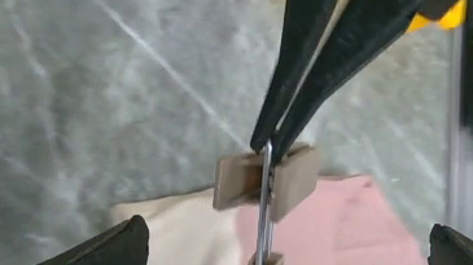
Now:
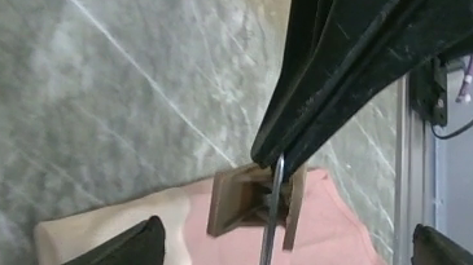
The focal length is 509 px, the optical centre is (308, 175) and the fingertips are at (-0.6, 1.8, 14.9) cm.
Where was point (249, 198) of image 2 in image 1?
[254, 180]
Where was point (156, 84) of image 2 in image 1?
[209, 108]
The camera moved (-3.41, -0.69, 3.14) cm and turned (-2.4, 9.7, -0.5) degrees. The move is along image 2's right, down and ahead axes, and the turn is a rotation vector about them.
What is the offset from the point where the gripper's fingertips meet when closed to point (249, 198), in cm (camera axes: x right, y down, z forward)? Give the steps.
In image 1: (254, 180)
Lens distortion: small
Without the rotation = (254, 180) rotated by (2.4, -9.7, 0.5) degrees = (164, 158)
Disparity in x = 164 − 249 = -85 px
Pixels from centre = 164 − 308 = -144 px
Depth = (focal length × move right − pixels from centre × move ahead) ÷ disparity = (509 × (-3.41) − (-144) × 3.14) ÷ (-85) = (-1735.69 − (-452.16)) ÷ (-85) = -1283.53 ÷ (-85) = 15.1 cm
Right of the camera = (x − centre x) × depth ÷ focal length = (249 − 308) × 15.1 ÷ 509 = -1.8 cm
Down from the camera = (y − centre y) × depth ÷ focal length = (198 − 175) × 15.1 ÷ 509 = 0.7 cm
Offset = (right, down, depth) − fingertips = (-1.8, 0.7, 15.1) − (-0.6, 1.8, 14.9) = (-1.2, -1.1, 0.2) cm
Between the fingers? maybe
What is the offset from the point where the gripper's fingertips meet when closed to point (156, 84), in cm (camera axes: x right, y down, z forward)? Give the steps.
In image 1: (209, 108)
Lens distortion: small
Without the rotation = (209, 108) rotated by (2.4, -9.7, 0.5) degrees = (115, 81)
Disparity in x = 115 − 156 = -41 px
Pixels from centre = 115 − 308 = -193 px
Depth = (focal length × move right − pixels from centre × move ahead) ÷ disparity = (509 × (-3.41) − (-193) × 3.14) ÷ (-41) = (-1735.69 − (-606.02)) ÷ (-41) = -1129.67 ÷ (-41) = 27.6 cm
Right of the camera = (x − centre x) × depth ÷ focal length = (156 − 308) × 27.6 ÷ 509 = -8.2 cm
Down from the camera = (y − centre y) × depth ÷ focal length = (84 − 175) × 27.6 ÷ 509 = -4.9 cm
Offset = (right, down, depth) − fingertips = (-8.2, -4.9, 27.6) − (-0.6, 1.8, 14.9) = (-7.6, -6.7, 12.7) cm
Between the fingers? no
